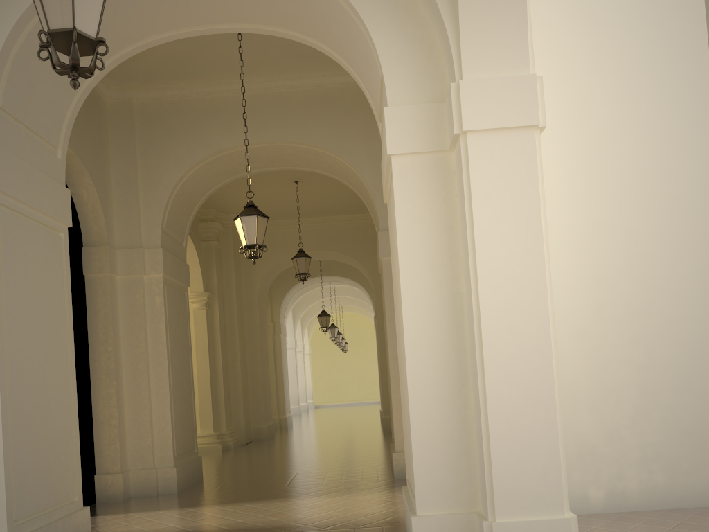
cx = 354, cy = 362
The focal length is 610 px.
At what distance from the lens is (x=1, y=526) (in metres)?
5.34

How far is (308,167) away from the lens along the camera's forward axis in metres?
11.1

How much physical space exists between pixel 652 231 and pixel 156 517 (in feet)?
22.9

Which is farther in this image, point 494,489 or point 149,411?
point 149,411

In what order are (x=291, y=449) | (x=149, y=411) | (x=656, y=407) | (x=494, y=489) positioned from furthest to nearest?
(x=291, y=449), (x=149, y=411), (x=656, y=407), (x=494, y=489)

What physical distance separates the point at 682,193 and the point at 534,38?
237 centimetres

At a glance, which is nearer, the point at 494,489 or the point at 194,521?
the point at 494,489

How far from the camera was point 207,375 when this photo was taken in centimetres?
1629

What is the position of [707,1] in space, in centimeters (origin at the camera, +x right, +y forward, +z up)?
(84, 145, 86)

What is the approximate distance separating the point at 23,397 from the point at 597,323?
5.91 m

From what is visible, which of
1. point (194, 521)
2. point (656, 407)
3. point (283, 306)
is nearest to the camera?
point (656, 407)

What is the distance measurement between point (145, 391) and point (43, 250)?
3.88 m

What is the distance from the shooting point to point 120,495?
30.8ft

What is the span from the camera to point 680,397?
6.59m

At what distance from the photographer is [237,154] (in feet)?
33.8

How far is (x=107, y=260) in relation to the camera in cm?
950

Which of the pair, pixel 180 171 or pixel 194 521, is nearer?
pixel 194 521

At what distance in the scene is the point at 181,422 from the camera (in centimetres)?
1040

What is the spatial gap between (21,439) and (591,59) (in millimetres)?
7114

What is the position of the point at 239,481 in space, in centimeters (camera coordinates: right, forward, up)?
(-200, 1056, -207)

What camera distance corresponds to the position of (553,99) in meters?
6.72

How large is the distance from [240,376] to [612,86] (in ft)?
42.0

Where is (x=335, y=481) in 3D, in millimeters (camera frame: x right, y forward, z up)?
(-310, 9862, -1935)
